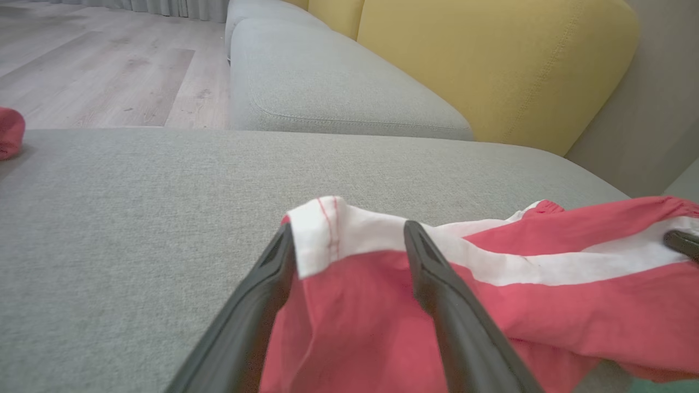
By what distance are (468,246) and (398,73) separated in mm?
800

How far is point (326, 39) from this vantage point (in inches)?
38.81

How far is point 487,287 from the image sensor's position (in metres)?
0.151

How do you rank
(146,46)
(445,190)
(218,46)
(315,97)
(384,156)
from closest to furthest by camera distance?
1. (445,190)
2. (384,156)
3. (315,97)
4. (146,46)
5. (218,46)

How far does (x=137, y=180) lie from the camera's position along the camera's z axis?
0.209 m

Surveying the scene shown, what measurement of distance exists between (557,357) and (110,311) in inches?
9.66

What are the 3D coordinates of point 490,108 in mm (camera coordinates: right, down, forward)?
(360, -258, 679)

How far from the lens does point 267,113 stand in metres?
0.487

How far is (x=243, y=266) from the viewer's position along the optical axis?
16.6 cm

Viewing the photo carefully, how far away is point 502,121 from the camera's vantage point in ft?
2.179

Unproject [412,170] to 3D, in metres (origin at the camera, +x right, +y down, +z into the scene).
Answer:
(0.070, -0.044, 0.306)

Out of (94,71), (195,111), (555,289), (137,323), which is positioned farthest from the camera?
(94,71)

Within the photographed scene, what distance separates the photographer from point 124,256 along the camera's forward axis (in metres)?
0.155

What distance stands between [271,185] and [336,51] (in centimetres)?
77.1

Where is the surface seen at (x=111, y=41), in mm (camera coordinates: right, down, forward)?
(-1571, -1100, 1653)

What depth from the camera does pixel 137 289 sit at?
0.142m

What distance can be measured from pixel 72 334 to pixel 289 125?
16.66 inches

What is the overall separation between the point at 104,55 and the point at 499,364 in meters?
2.177

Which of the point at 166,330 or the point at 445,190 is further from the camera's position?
the point at 445,190

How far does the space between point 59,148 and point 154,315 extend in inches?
8.80

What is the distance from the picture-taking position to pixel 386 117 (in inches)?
22.05

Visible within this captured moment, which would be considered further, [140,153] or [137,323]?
[140,153]

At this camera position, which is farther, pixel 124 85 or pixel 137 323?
pixel 124 85
